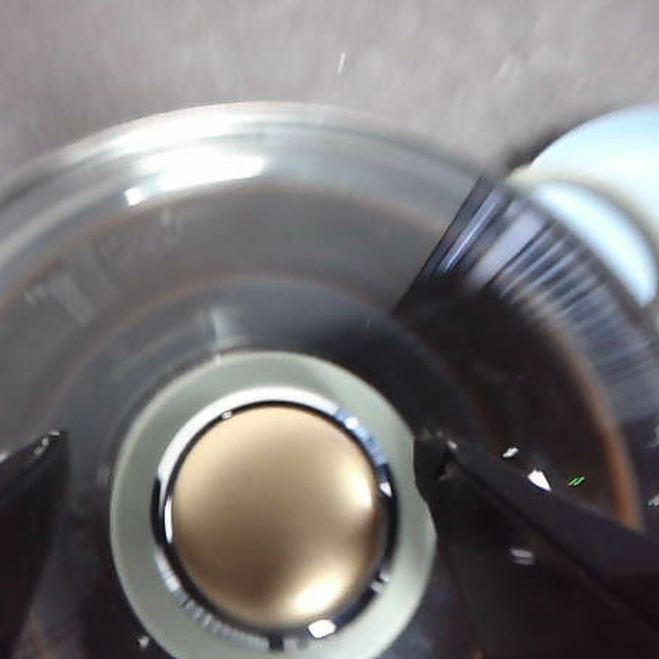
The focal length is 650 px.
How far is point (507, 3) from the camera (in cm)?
36.8
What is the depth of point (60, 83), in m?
0.364
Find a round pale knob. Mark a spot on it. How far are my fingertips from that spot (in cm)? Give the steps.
Where the fingertips would meet: pixel (243, 447), depth ≈ 13.3 cm
Round pale knob: pixel (277, 519), depth ≈ 11.7 cm
Forward = object depth - fingertip depth = 11.7 - 13.3 = -1.6 cm
Right of the fingertips ≈ 0.6 cm
Down from the fingertips ≈ 1.0 cm
Total distance = √(forward² + right² + down²) = √((-1.6)² + 0.6² + 1.0²) = 2.0 cm
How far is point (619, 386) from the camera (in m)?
0.184
